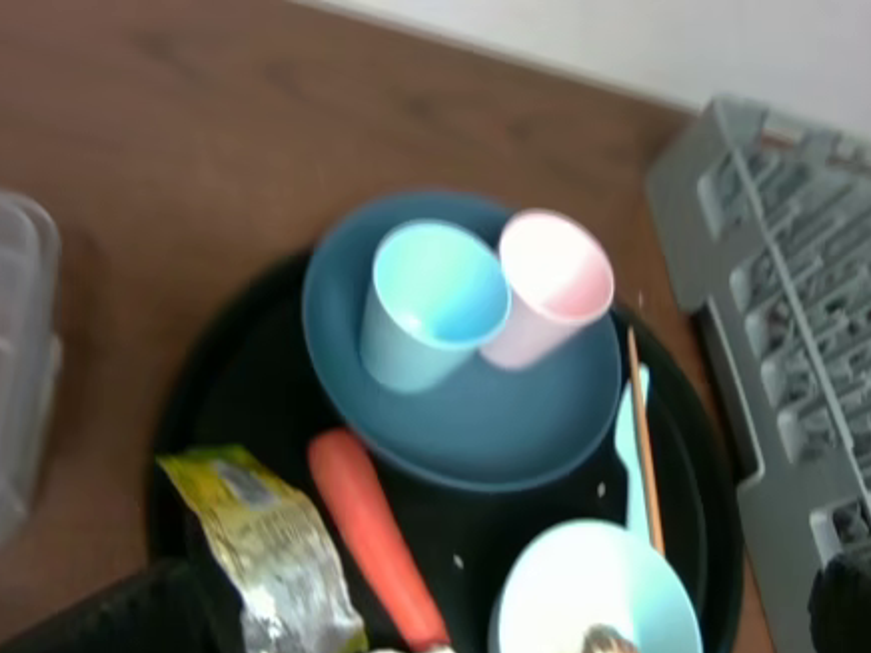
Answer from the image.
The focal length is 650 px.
**Question:** Seen from the camera, is the motion right or left when the hand shifts sideways from where the wrapper at 276,570 is to where the spoon at 630,452 is?
**Answer:** right

**Question:** Sorting objects by depth in ascending order, with depth measured from the camera, which comes first, the wrapper at 276,570 or the spoon at 630,452?
**Answer:** the wrapper

**Question:** A sideways reach starts at the spoon at 630,452 and ends at the wrapper at 276,570. Which image direction is that, right or left?
**Answer:** left

